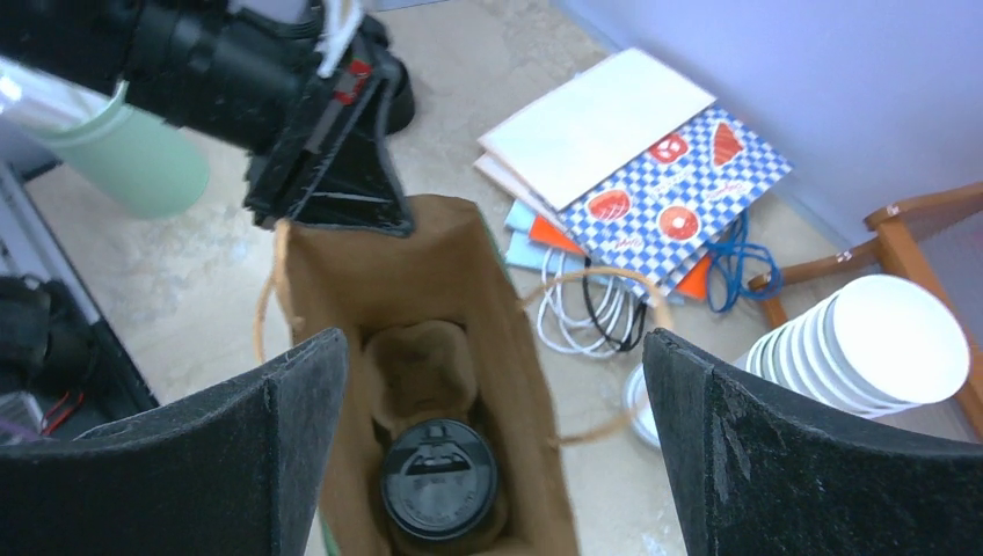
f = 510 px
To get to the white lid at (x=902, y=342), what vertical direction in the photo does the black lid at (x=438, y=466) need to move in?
Up.
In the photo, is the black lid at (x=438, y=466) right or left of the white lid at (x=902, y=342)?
Left.
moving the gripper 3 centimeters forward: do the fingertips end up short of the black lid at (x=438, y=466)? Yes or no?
Yes.
